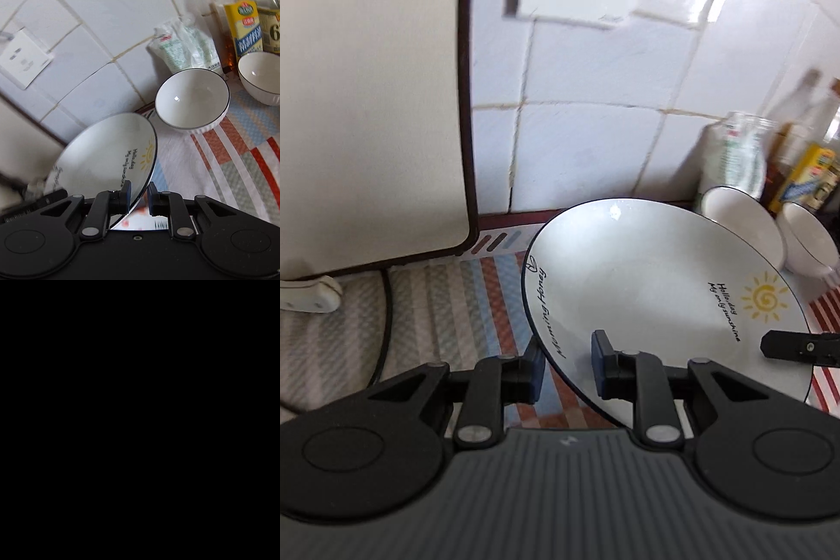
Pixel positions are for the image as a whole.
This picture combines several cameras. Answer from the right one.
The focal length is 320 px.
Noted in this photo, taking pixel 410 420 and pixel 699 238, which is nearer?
pixel 410 420

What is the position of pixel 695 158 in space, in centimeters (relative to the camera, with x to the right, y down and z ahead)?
(16.6, -14.9, 35.1)

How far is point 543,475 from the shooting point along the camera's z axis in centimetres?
5.1

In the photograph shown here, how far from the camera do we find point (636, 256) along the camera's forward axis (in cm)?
21.3

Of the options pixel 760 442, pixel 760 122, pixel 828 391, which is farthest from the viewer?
pixel 760 122

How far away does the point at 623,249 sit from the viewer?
213 millimetres

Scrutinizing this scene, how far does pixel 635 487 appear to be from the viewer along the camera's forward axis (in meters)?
0.047

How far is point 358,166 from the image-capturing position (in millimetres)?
185

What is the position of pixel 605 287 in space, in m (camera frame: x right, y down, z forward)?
(0.028, 0.004, 0.195)

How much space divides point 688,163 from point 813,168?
0.194 m

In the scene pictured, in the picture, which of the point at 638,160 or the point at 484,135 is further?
the point at 638,160

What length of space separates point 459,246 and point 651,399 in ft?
0.775

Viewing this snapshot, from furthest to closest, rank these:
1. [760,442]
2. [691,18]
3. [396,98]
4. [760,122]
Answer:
[760,122] → [691,18] → [396,98] → [760,442]

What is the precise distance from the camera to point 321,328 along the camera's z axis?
21.6cm

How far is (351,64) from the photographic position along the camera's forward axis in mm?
129

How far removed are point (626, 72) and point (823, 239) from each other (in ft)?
1.254

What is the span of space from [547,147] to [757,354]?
24.8cm

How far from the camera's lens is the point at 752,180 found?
35.3 centimetres

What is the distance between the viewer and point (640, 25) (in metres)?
0.192

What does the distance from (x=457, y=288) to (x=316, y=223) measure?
13.7 centimetres

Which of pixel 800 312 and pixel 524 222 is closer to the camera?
pixel 800 312

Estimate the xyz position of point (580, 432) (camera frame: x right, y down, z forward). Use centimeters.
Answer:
(0.4, 3.3, 6.3)

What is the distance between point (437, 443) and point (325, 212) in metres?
0.232
